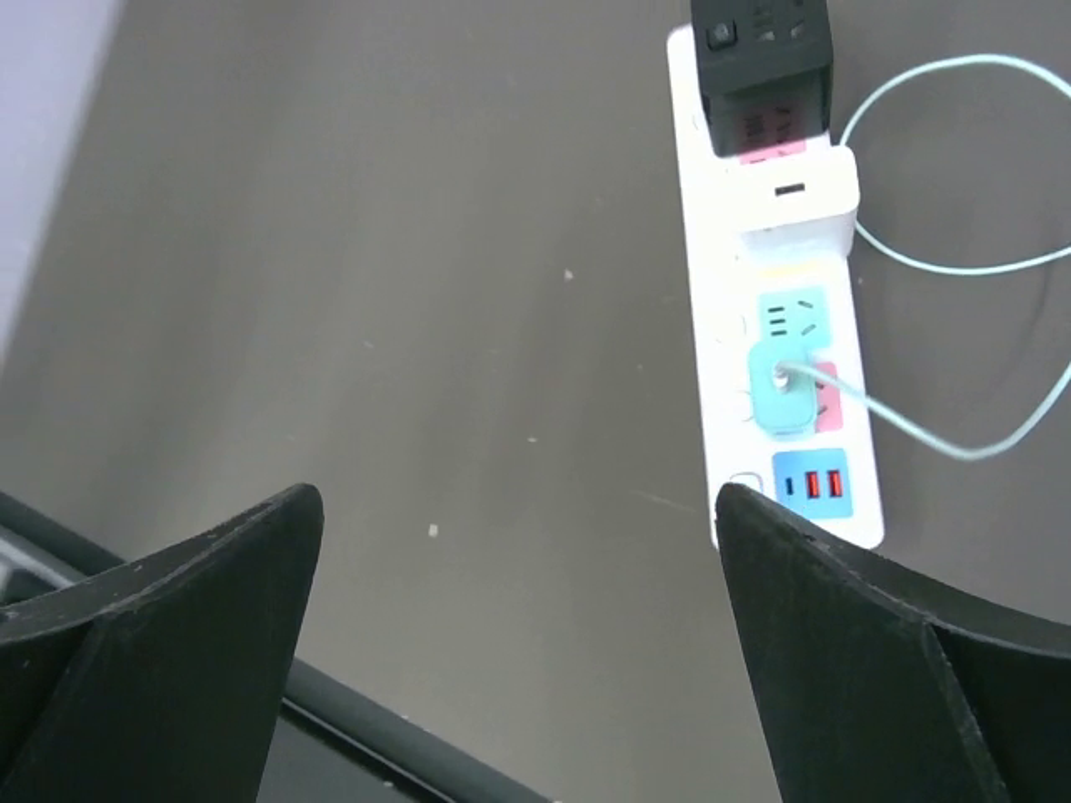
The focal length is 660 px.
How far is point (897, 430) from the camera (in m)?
0.33
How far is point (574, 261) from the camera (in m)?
0.42
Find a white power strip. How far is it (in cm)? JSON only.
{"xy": [767, 241], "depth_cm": 31.1}
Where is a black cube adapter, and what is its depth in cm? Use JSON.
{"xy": [763, 51], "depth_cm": 30.2}
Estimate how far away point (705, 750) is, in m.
0.35
